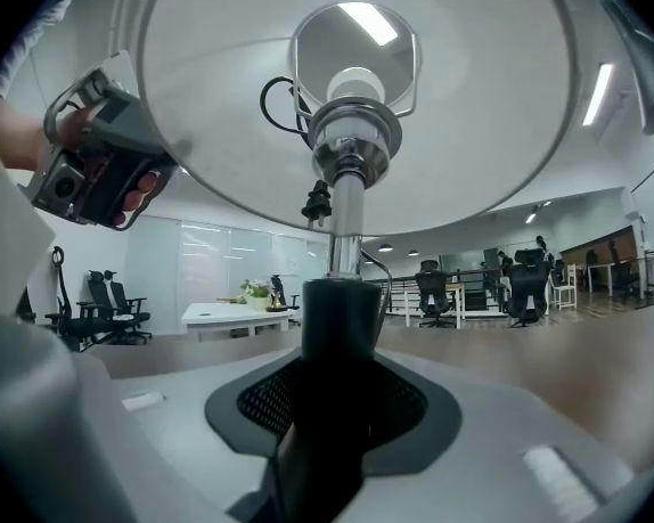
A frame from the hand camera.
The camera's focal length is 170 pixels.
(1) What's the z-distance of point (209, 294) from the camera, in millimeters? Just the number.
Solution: 3157
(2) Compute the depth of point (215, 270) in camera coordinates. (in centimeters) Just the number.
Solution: 333.2
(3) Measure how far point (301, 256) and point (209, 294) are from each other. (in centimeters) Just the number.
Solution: 255.1
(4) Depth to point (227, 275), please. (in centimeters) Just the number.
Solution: 347.9
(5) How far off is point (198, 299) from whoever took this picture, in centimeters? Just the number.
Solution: 301.5
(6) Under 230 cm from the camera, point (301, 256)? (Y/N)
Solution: N.
